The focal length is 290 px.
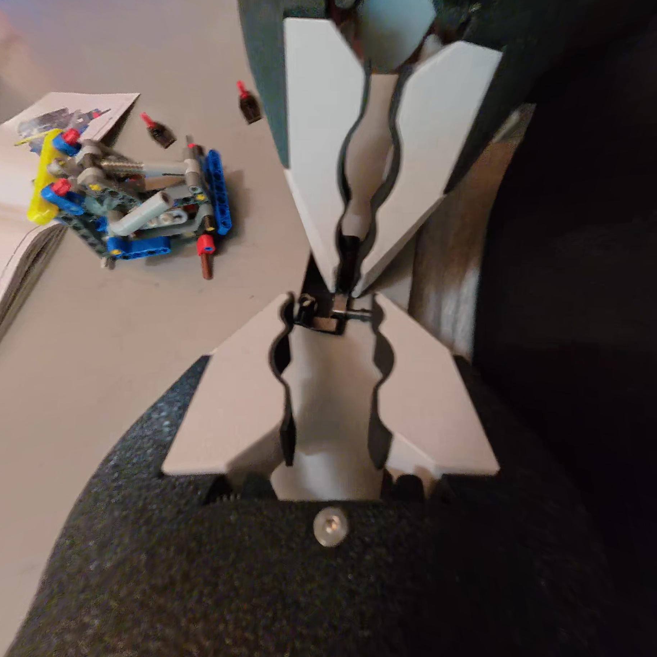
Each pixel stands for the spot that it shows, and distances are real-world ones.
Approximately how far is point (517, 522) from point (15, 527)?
0.244m

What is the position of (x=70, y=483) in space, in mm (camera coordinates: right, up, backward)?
(-142, -85, -163)

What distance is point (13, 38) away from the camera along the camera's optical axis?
1.091ft

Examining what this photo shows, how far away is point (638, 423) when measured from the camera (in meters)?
0.090

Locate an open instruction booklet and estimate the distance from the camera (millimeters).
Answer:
(21, 175), 226 millimeters

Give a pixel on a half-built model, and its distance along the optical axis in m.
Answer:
[138, 201], 0.159 m

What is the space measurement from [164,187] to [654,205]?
219 millimetres

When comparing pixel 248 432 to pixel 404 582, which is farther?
pixel 248 432

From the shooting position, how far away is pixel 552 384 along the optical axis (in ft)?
0.363

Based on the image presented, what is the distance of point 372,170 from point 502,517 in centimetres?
18.3

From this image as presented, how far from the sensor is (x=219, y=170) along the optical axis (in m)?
0.183

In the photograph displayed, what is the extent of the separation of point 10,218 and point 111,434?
0.203 meters

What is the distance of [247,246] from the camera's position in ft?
0.604

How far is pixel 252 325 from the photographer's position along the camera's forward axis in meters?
0.111

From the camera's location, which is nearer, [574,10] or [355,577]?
[355,577]

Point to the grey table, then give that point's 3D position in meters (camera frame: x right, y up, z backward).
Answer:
(100, 392), at (-0.136, -0.038, -0.176)

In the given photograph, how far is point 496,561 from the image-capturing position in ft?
0.150

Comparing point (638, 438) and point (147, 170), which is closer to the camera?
point (638, 438)

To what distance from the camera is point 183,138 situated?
22.5 cm

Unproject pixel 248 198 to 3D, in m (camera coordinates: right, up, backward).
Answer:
(-0.054, 0.087, -0.195)
